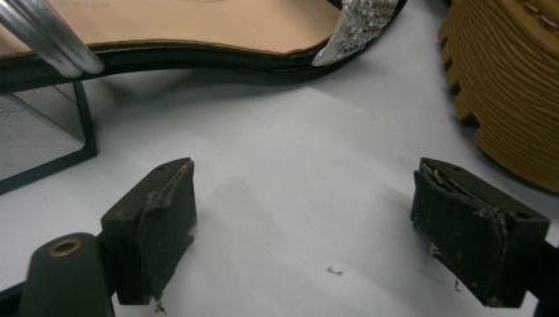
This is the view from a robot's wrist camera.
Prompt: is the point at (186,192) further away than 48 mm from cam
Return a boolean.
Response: true

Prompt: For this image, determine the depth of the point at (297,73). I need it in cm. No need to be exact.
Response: 13 cm

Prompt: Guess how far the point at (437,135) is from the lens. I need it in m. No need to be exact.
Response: 0.12 m

